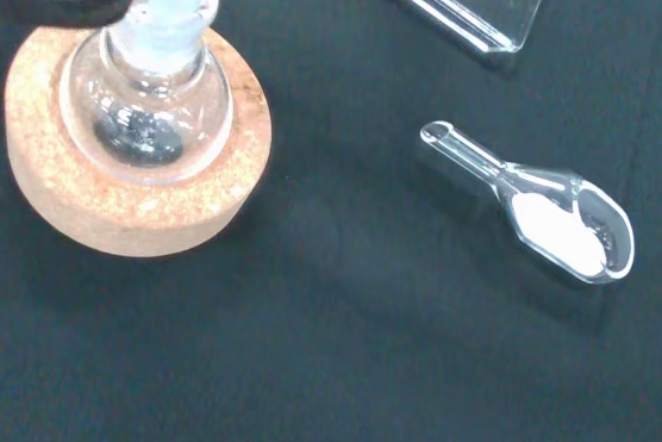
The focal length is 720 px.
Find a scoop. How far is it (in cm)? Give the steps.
Position in the image: (560, 212)
Edge pixels: (422, 127), (632, 261)
Size in pixels = sqrt((632 - 422)^2 + (261 - 127)^2) = 249 px
Real size: about 10.7 cm
Distance = focal length * real size / size in pixels = 720 * 10.7 / 249 = 30.9 cm
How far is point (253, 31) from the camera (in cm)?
28.7
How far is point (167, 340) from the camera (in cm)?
23.8
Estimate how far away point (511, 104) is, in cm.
33.4
